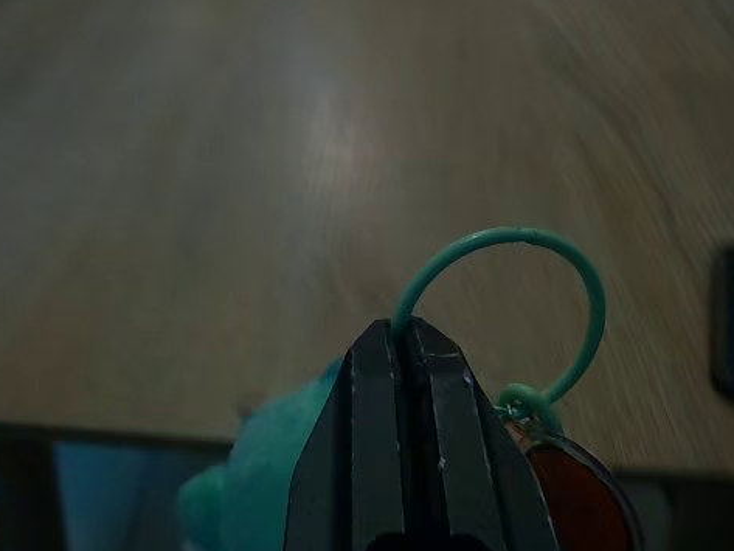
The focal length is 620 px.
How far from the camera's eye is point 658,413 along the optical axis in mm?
161

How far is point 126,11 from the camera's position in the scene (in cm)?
37.0

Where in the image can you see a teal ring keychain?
[536,298]

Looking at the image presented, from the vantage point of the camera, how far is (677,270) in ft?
0.651

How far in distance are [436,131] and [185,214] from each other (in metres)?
0.110

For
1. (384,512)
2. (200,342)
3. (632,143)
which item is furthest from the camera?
(632,143)

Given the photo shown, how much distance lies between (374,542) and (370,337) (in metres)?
0.040

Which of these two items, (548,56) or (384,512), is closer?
(384,512)

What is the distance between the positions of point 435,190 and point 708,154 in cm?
10.9

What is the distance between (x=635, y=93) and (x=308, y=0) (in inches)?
7.95

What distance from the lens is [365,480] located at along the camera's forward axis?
72 mm

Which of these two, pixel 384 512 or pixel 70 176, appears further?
pixel 70 176

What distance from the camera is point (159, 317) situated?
0.190 m

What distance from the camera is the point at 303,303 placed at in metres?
0.193

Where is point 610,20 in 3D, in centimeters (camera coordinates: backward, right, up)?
(-34.2, 13.4, 14.0)

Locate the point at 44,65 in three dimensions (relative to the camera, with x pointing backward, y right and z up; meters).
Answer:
(-0.319, -0.169, 0.110)

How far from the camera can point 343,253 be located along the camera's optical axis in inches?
8.24

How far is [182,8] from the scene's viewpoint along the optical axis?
1.221ft
